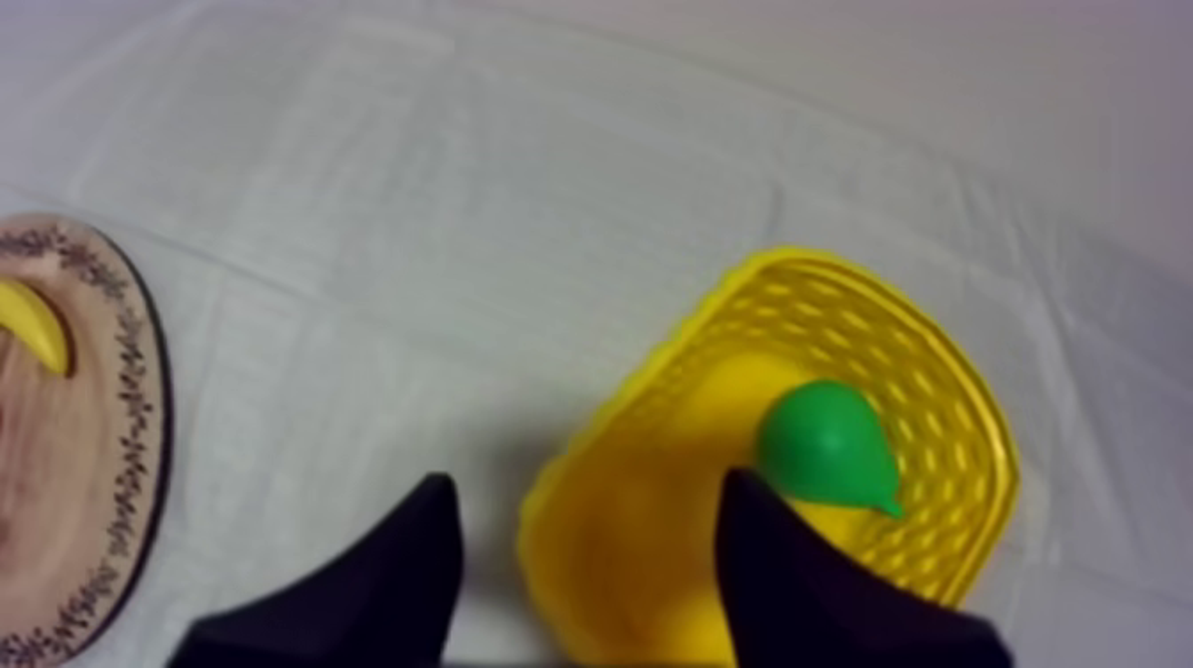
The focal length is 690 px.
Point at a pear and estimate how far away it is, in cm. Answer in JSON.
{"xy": [828, 445], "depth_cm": 33.1}
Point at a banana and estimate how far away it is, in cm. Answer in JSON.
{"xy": [34, 324], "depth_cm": 30.3}
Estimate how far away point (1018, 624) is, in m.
0.35
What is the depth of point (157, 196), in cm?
36.7
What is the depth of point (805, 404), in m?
0.34
